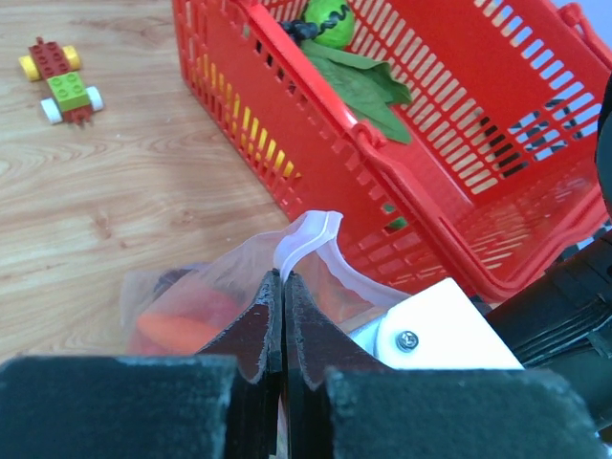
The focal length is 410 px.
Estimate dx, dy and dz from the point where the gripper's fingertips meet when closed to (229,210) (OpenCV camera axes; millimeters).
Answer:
(-85, -41, 345)

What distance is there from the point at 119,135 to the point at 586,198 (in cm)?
48.3

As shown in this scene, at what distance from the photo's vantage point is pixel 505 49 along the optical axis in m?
0.47

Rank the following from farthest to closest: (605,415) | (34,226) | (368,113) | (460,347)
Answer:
(368,113)
(34,226)
(605,415)
(460,347)

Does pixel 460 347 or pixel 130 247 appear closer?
pixel 460 347

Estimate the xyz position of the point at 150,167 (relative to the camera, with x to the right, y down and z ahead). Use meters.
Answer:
(-0.185, -0.073, 0.483)

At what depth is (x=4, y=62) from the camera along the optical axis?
473mm

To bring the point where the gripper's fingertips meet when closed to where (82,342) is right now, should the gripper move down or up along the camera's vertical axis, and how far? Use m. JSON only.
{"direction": "down", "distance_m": 0.094}

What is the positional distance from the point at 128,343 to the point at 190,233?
0.448 ft

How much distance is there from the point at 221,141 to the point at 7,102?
247 millimetres

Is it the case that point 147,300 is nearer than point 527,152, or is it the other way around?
point 147,300

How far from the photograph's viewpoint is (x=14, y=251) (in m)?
0.41

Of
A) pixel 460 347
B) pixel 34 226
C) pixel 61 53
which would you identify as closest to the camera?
pixel 460 347

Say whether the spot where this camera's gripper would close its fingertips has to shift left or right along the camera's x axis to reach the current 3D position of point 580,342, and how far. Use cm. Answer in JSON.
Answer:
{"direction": "right", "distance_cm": 10.5}

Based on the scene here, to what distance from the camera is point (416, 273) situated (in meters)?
0.34

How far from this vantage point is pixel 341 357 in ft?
0.26

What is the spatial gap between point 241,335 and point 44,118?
49.8 cm

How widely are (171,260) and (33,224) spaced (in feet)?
0.48

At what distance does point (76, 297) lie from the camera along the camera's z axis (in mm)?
409

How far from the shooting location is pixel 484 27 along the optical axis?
0.48 metres

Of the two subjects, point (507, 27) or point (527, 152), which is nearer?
point (507, 27)

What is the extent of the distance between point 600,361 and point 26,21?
0.65 meters

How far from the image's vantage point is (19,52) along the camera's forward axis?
19.04 inches

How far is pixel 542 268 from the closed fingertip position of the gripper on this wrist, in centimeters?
22.1

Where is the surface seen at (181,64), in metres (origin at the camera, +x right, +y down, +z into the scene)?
(-0.155, -0.204, 0.505)

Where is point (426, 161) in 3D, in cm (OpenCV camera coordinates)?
(17.5, -9.9, 61.0)

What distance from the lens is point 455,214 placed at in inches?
23.24
